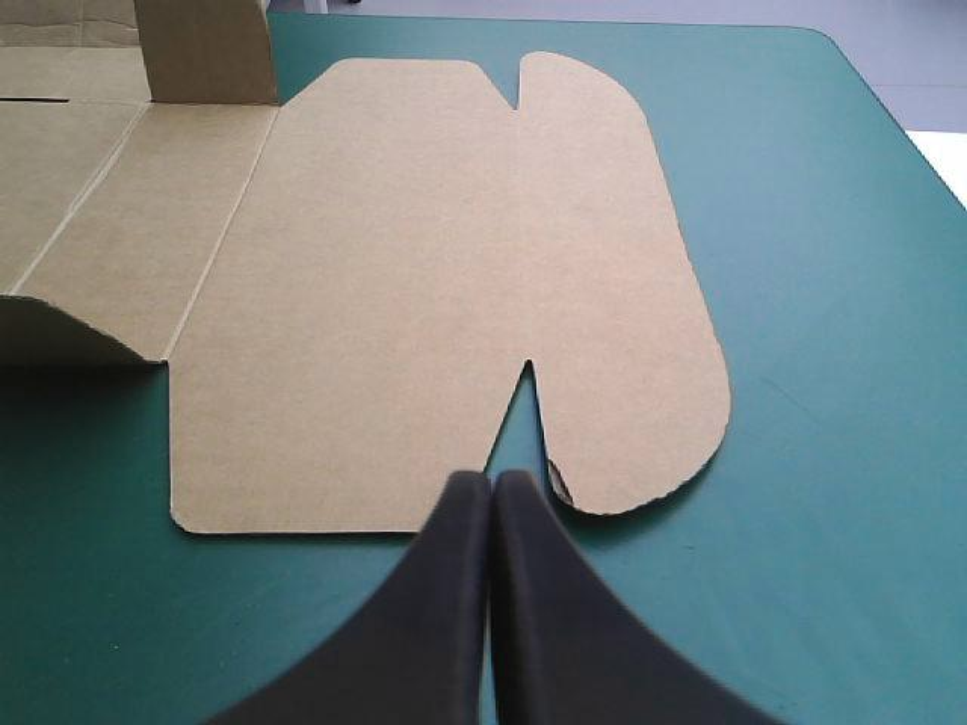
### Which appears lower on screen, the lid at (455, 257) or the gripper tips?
the gripper tips

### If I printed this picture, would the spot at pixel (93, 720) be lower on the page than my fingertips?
yes

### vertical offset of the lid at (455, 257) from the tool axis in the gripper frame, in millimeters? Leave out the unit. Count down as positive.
+43

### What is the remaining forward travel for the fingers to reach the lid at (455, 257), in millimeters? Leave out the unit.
322

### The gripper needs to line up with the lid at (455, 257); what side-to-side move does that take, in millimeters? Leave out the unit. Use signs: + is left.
+18

